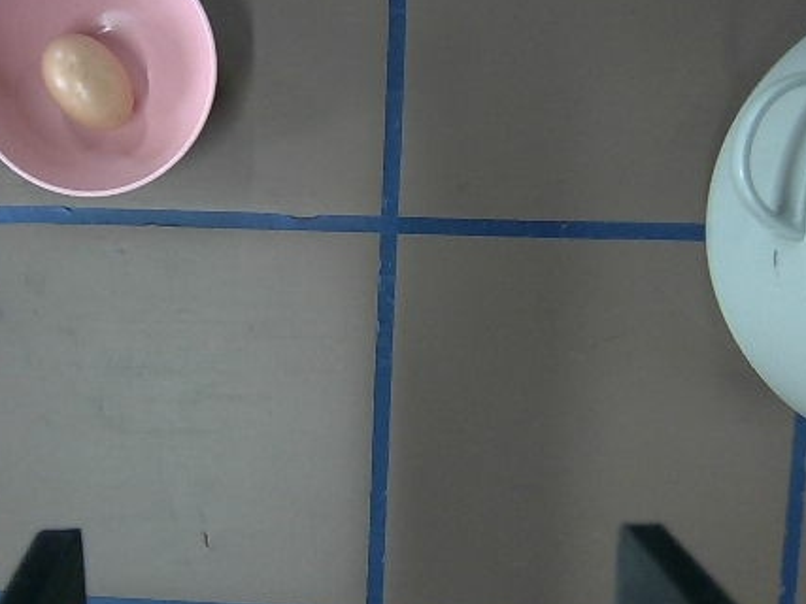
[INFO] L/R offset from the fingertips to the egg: left by 4.7 inches
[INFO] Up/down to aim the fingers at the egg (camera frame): up
